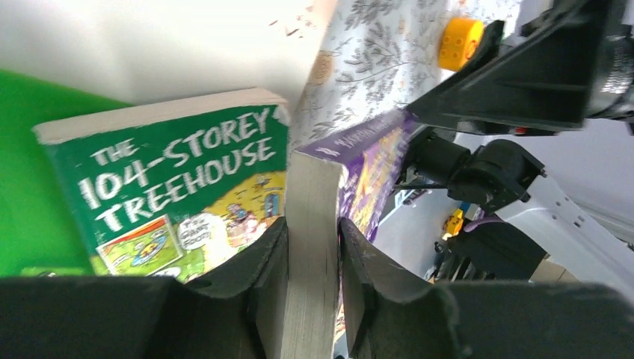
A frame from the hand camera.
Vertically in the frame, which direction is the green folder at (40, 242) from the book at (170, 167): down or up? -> down
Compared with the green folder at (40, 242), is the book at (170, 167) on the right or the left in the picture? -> right
